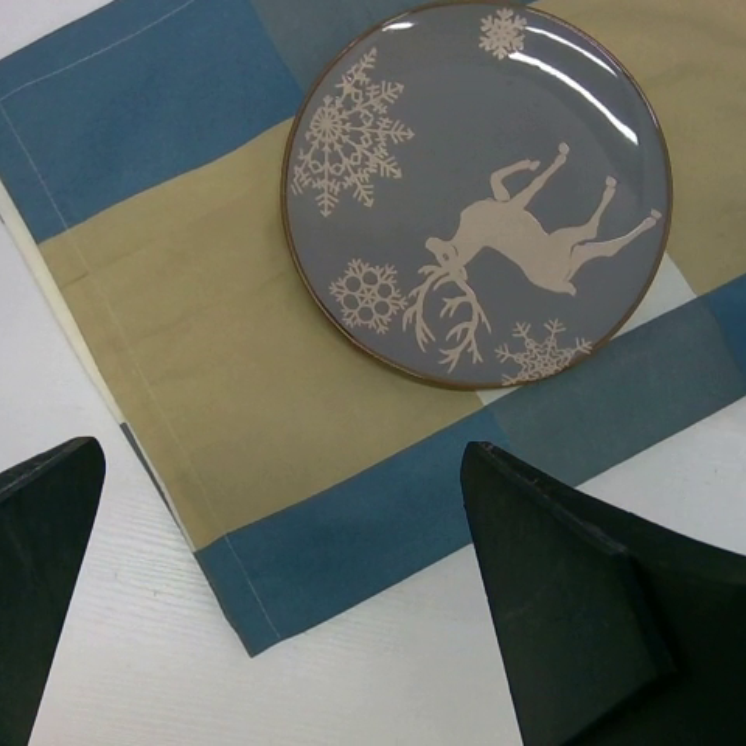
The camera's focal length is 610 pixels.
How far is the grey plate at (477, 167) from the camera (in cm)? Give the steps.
Actual span ~ 21.6 cm
Edges: (283, 195), (670, 195)
Span in the image = 670 - 283 = 387 px
Distance from the camera = focal length * actual span / span in the image = 610 * 21.6 / 387 = 34.0 cm
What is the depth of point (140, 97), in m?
0.34
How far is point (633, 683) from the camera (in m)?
0.07
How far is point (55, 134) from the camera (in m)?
0.34
